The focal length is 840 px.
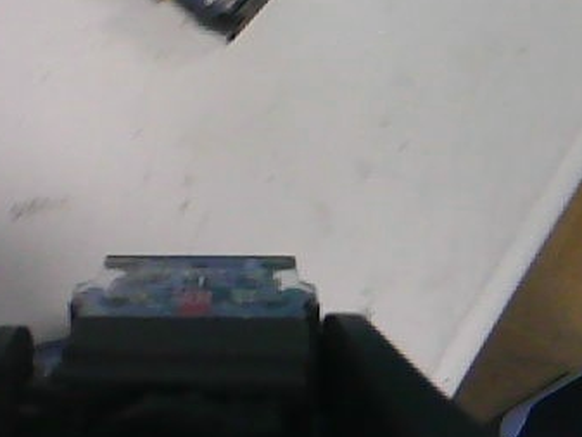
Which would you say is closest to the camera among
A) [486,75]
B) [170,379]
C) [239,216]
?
[170,379]

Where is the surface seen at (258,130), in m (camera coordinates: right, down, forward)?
(-0.014, -0.037, 0.361)

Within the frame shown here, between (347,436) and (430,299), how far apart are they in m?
0.255

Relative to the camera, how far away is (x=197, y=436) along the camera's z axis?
88 millimetres

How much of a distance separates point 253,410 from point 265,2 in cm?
30.7

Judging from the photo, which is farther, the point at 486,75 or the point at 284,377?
the point at 486,75

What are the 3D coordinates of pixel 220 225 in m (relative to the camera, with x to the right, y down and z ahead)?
(-0.029, 0.003, 0.348)

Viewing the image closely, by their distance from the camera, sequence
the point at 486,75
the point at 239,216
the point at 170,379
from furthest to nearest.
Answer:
the point at 486,75, the point at 239,216, the point at 170,379

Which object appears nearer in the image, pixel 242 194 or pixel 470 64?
pixel 242 194

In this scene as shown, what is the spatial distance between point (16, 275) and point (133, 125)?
0.079m

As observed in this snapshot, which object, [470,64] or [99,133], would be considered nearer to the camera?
[99,133]

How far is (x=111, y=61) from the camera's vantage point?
1.195 ft

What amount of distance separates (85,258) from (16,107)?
74mm

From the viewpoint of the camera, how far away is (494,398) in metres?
1.103

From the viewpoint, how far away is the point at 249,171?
0.356m

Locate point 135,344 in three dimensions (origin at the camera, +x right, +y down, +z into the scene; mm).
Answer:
(-18, 14, 97)

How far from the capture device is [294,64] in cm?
37.1

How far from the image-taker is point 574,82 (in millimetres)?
381

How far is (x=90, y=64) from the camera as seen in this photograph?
36.3 cm

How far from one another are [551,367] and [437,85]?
0.822 m

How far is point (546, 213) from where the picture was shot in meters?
0.365

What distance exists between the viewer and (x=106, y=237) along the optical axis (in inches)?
13.48
